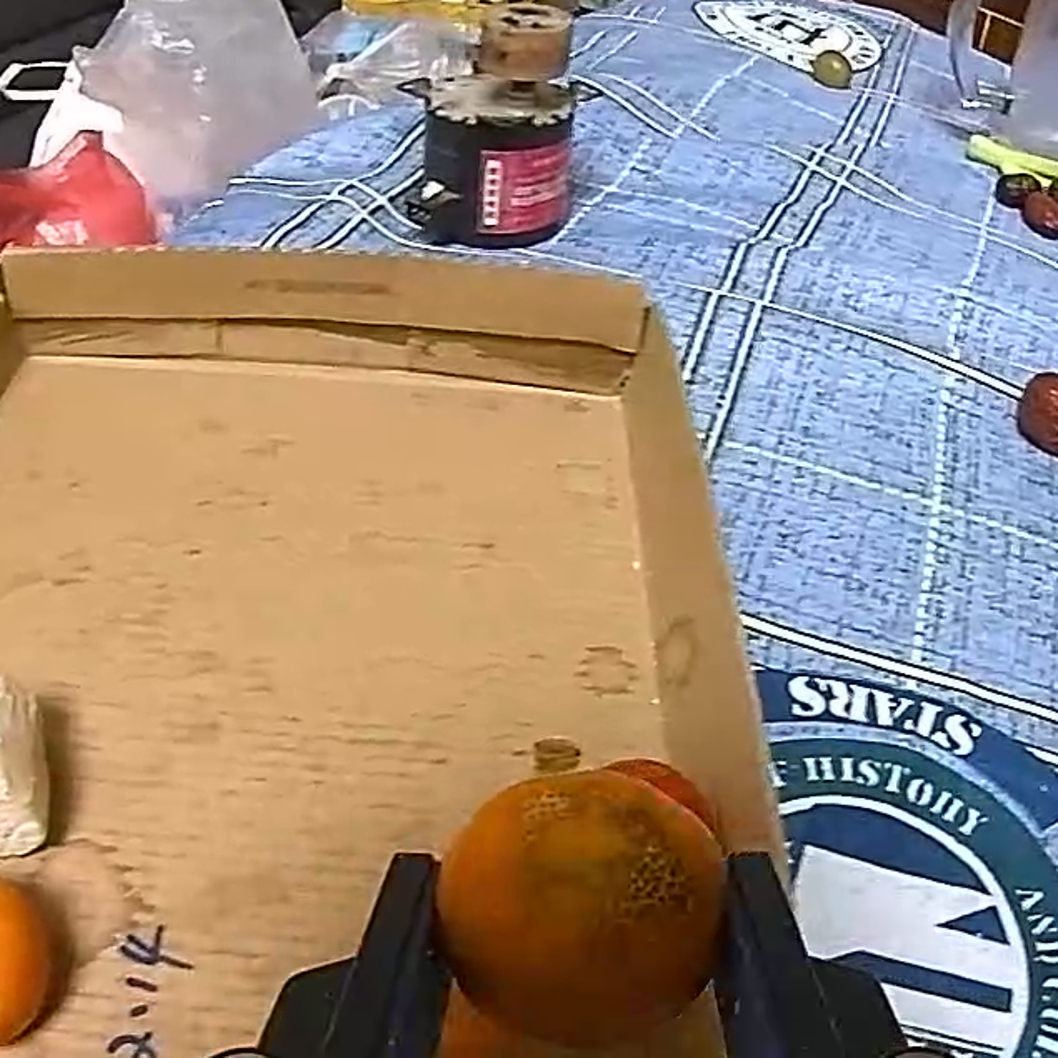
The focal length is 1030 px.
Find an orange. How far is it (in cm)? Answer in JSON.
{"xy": [578, 912], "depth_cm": 10.1}
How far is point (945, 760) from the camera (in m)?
0.238
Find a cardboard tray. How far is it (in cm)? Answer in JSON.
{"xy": [329, 460], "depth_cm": 27.2}
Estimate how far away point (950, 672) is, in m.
0.257
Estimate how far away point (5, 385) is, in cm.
27.3
